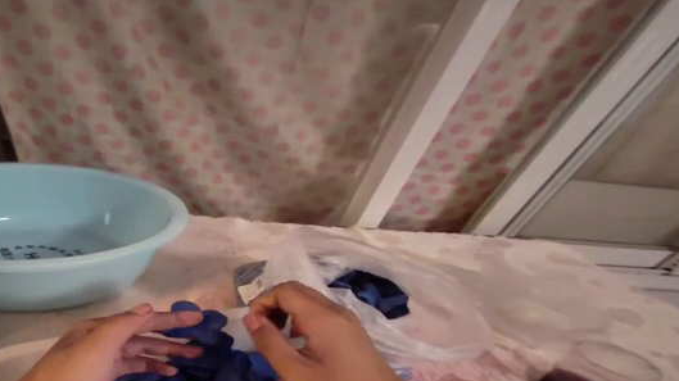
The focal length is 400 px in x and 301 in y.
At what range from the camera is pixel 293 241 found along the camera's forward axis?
0.35 meters

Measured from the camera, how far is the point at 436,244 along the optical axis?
833mm

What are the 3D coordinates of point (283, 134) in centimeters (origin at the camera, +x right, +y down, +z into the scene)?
(-10.2, -13.4, 83.7)

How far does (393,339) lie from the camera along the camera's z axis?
13.62 inches

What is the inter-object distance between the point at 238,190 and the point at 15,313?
0.62 metres

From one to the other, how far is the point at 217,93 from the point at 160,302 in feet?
1.73

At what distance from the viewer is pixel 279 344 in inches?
8.42

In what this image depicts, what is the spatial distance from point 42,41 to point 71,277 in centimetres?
56.2

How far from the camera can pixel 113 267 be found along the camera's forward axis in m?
0.34

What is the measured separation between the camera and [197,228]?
0.66 meters

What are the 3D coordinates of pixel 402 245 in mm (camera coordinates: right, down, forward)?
(113, 129, 806)

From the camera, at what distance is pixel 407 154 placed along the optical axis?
814 mm

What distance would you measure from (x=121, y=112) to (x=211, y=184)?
23.6 centimetres

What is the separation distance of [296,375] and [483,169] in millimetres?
932

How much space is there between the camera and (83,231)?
21.12 inches

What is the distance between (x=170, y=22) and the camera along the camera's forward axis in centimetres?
70.0

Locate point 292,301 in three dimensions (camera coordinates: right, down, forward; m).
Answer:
(-0.021, 0.082, 0.234)
